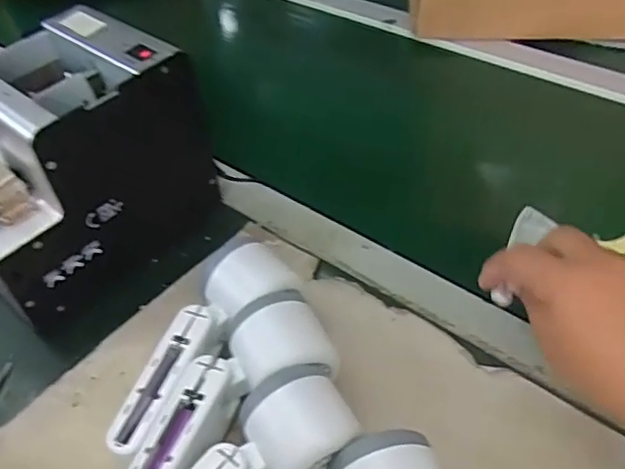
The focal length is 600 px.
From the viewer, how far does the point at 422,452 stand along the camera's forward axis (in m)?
0.31

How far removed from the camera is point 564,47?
2.261 feet

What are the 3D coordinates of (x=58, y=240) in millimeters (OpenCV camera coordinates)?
(-172, 4, 401)

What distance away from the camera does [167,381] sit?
35.1cm

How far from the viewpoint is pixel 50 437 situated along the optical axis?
0.37 meters

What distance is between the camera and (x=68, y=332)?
0.44 m

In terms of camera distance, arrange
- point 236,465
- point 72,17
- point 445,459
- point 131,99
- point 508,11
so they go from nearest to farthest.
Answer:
point 236,465, point 445,459, point 131,99, point 72,17, point 508,11

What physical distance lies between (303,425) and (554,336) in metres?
0.14

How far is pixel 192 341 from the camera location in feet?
1.21

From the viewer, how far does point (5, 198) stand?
39.4cm

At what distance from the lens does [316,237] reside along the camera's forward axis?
1.565ft

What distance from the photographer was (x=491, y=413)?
36.6cm

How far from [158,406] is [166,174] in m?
0.18

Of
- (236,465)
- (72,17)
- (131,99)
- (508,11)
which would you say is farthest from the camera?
(508,11)

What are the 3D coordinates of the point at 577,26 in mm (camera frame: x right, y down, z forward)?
(318, -249, 758)

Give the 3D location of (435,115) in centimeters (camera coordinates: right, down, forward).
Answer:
(16.0, -15.5, 80.6)

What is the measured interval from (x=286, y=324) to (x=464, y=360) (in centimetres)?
11.9

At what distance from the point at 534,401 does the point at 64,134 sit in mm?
331

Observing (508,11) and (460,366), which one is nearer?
(460,366)

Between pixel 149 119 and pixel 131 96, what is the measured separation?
2.3 cm

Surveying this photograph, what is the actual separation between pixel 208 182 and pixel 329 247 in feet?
0.36

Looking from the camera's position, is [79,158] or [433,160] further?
[433,160]

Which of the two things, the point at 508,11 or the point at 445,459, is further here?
the point at 508,11
